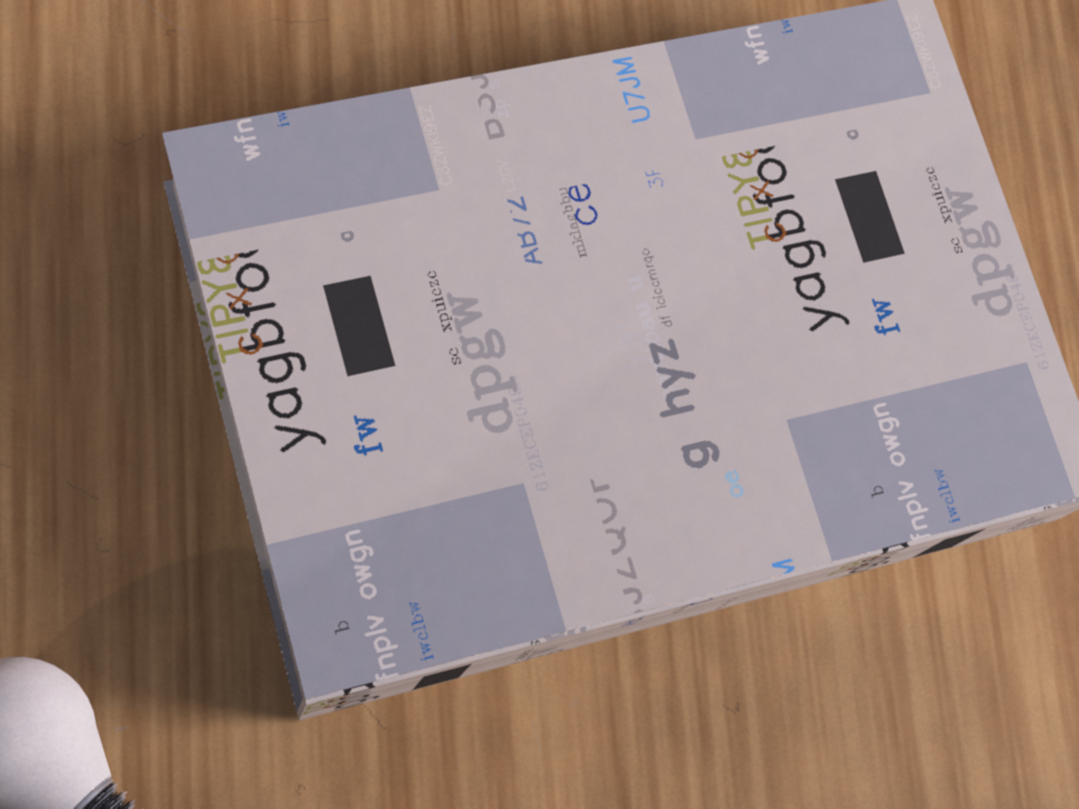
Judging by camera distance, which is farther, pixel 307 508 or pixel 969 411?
pixel 969 411

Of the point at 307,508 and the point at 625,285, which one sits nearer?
the point at 307,508

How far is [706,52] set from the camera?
47.1 cm

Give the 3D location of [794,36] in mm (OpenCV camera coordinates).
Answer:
(65, -94, 477)

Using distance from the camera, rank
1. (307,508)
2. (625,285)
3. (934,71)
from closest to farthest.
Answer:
(307,508) → (625,285) → (934,71)

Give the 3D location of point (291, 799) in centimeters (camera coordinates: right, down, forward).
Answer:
(-5.7, 9.1, 43.1)

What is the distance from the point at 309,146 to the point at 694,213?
3.72 inches

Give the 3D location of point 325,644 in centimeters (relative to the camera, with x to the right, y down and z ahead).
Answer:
(-4.7, 5.3, 41.2)

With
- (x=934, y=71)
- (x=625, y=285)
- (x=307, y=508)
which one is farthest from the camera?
(x=934, y=71)

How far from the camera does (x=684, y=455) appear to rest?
0.44m

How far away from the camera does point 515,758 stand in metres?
0.44

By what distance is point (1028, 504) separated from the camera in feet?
1.48

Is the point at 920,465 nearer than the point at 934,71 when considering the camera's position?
Yes

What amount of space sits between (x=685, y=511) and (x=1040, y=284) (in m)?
0.13

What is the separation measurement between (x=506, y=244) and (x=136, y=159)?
9.8 cm

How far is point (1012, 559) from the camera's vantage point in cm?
48.0

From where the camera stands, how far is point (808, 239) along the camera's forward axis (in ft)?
1.51

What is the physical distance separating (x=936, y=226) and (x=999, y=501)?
0.07 m

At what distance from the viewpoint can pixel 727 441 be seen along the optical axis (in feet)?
1.45

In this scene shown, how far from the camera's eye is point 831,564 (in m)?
0.44

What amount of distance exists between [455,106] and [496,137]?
0.01 meters

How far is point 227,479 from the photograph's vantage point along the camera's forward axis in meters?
0.45

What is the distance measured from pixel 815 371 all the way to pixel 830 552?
0.04 meters
